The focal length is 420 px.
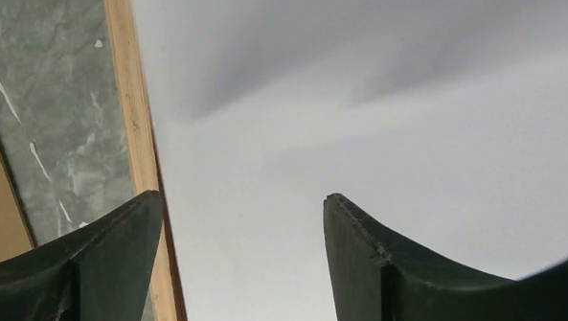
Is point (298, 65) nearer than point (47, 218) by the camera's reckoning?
Yes

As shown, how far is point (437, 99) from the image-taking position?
20.3 cm

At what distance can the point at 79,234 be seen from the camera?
0.326 ft

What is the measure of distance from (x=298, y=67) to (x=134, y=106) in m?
0.082

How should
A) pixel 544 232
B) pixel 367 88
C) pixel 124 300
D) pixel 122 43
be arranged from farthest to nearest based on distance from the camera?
1. pixel 544 232
2. pixel 367 88
3. pixel 122 43
4. pixel 124 300

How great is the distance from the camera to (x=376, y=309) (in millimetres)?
86

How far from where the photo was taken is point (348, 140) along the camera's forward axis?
21.7cm

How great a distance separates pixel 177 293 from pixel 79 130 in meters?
0.118

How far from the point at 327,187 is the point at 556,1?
0.438 feet

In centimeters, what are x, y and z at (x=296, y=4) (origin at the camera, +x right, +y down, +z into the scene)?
(0.6, -7.2, 19.0)

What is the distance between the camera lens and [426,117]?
20.8 cm

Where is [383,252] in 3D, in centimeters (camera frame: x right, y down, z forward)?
(2.1, 2.0, 9.0)

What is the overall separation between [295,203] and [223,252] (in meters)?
0.059

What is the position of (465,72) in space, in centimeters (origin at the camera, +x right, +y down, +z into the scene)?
(8.4, -4.1, 19.6)

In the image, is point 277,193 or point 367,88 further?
point 277,193

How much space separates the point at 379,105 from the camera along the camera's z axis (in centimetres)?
20.7

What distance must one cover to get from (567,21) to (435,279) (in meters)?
0.166

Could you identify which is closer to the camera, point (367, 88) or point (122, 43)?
point (122, 43)

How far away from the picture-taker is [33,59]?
0.214m

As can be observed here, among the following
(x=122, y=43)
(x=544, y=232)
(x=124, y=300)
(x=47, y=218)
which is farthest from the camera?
(x=47, y=218)

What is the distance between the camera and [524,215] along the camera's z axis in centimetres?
22.7

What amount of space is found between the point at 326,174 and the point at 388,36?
78mm

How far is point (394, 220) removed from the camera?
0.775 ft
